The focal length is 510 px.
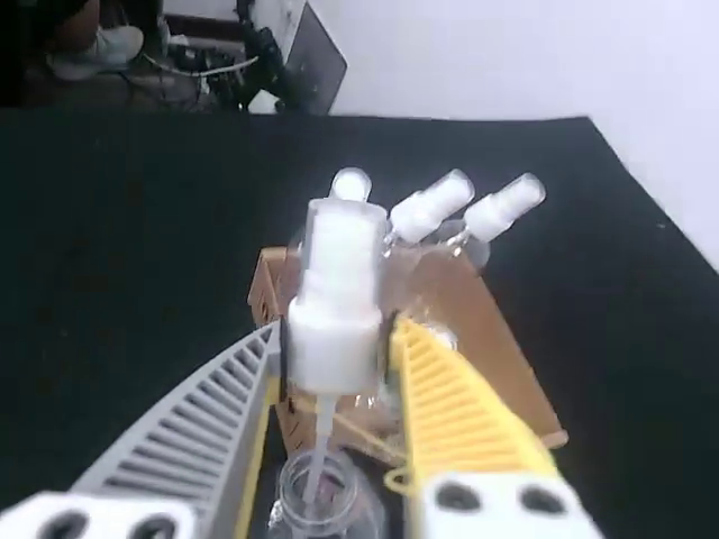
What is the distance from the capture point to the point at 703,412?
43.1 centimetres

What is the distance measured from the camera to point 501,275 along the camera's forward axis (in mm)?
463

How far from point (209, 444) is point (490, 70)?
2.958ft

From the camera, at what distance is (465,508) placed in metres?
0.077

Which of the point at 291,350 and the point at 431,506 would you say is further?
the point at 291,350

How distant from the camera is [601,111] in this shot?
0.706 m

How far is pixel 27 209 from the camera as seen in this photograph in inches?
14.18

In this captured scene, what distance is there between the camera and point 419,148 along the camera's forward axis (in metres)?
0.553

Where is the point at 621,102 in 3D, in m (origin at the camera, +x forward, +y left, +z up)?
(0.681, -0.367, 0.211)

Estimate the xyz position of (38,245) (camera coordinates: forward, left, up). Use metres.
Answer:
(0.345, 0.206, 0.011)

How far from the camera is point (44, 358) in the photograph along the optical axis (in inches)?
11.66

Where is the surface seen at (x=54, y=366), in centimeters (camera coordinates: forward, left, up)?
(29.4, 16.7, -6.0)

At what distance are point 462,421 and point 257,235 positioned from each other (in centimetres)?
33.0

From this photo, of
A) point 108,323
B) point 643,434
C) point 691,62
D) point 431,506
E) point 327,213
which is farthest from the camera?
point 691,62

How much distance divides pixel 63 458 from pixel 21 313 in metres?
0.098

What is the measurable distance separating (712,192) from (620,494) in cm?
41.6

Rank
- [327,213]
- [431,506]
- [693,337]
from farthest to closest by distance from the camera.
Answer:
[693,337] → [327,213] → [431,506]

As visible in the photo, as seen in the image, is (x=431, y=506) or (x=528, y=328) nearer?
(x=431, y=506)

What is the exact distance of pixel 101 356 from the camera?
305mm

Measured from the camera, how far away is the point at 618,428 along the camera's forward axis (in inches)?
15.51

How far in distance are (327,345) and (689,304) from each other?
52.8 cm

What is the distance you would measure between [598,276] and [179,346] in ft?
1.309
